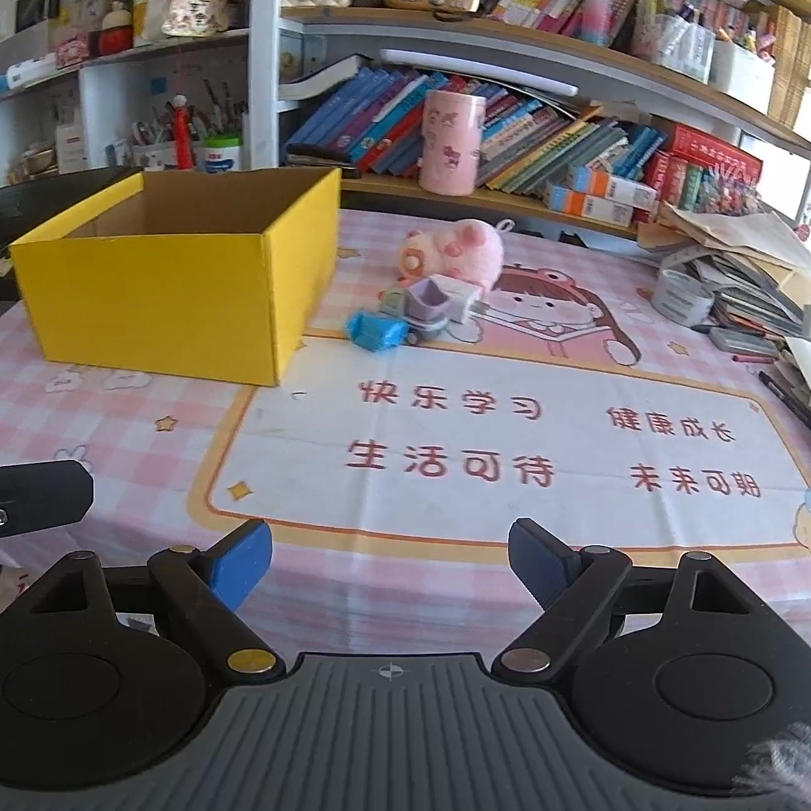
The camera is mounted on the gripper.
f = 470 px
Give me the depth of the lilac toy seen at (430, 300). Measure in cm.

39.6

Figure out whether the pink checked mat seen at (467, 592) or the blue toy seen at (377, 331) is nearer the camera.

pink checked mat

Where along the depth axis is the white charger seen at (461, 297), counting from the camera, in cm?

41.1

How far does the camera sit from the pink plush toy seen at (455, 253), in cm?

43.5

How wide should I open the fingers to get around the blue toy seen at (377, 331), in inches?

1.2

